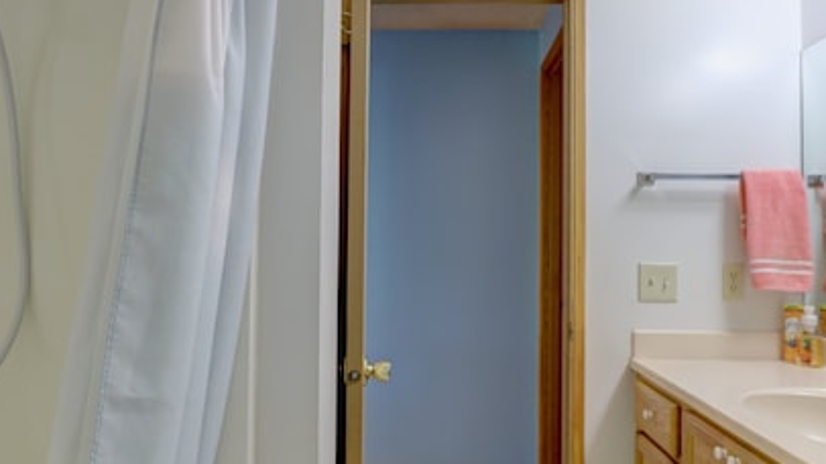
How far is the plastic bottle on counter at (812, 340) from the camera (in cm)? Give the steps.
Edges: (809, 305), (812, 367)
Actual span ≈ 20.3 cm
Span in the image = √((812 - 809)² + (367 - 305)²) = 62 px
Focal length ≈ 550 px
Depth = focal length × actual span / span in the image = 550 × 20.3 / 62 = 180.1 cm
